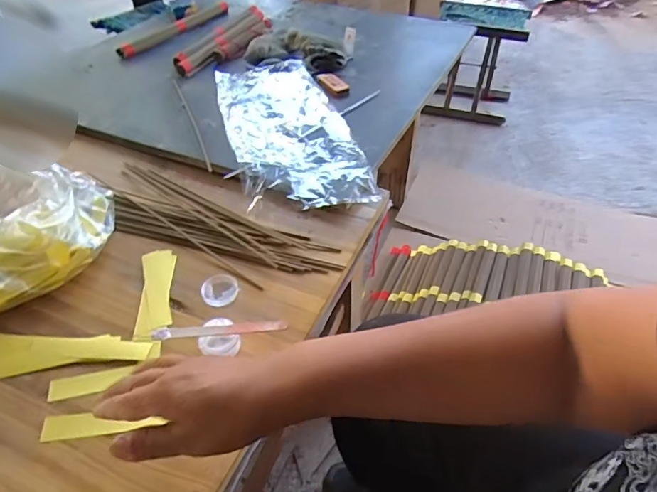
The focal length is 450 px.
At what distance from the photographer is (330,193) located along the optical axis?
574 millimetres

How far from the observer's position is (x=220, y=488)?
1.145ft

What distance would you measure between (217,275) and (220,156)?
206 mm

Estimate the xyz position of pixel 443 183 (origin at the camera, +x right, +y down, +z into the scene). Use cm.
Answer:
(31.8, -17.2, 126.0)

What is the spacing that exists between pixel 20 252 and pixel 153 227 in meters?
0.146

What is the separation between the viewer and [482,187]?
126.2 cm

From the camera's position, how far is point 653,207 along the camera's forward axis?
1.213 m

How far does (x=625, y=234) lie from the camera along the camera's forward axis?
1.117m

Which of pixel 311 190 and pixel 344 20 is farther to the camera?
pixel 344 20

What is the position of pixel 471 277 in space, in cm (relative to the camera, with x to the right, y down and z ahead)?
(28.2, 6.2, 89.5)

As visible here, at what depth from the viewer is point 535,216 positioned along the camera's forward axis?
1.187m

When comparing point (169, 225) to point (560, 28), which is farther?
point (560, 28)

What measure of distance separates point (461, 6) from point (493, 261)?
0.988m

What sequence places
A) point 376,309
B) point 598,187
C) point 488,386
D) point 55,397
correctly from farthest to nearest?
point 598,187 > point 376,309 > point 55,397 > point 488,386

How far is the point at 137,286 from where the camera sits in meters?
0.492

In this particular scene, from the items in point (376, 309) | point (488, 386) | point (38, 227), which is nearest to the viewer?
point (488, 386)

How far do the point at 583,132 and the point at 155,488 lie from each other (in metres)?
1.562

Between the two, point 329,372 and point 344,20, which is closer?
point 329,372

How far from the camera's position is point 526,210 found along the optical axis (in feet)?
3.942

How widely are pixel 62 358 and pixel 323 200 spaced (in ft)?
1.044

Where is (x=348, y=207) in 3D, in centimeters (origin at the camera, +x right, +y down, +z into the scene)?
(2.5, -4.8, 57.5)

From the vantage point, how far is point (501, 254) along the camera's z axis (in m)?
0.894

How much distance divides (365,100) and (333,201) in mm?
270
